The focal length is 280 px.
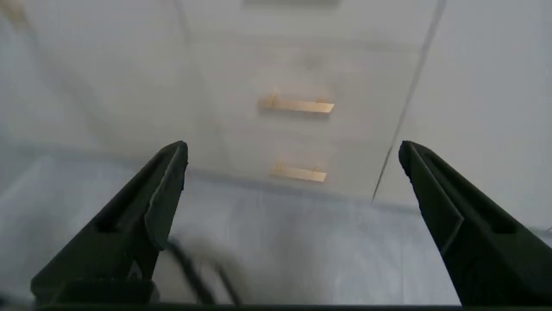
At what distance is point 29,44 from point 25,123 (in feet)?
1.60

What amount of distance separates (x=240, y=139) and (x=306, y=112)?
21.2cm

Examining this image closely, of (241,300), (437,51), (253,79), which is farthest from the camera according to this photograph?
(241,300)

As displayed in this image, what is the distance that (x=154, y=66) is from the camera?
59.8 cm

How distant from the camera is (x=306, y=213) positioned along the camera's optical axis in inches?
33.92

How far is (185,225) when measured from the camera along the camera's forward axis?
0.88 m

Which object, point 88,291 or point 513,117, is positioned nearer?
point 88,291

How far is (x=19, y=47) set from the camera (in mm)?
656

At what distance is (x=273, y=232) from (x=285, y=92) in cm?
44.7

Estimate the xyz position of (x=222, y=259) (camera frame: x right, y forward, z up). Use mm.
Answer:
(-151, 802, -299)

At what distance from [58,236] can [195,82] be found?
28.92 inches

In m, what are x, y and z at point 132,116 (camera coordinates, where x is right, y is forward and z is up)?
(-0.396, 0.771, 0.108)

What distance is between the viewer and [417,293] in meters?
0.70

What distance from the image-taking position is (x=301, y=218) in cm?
85.5

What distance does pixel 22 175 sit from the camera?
1.07 metres

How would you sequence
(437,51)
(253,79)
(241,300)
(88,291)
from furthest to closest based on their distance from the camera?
(241,300) → (253,79) → (437,51) → (88,291)

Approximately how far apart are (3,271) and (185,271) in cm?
56.1

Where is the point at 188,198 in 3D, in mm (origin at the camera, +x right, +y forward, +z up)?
(-292, 940, -144)

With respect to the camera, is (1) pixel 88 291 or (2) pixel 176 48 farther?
(2) pixel 176 48

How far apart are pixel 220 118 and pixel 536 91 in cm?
60.1

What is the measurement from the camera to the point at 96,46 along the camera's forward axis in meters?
0.59

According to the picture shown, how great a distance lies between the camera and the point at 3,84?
809 mm
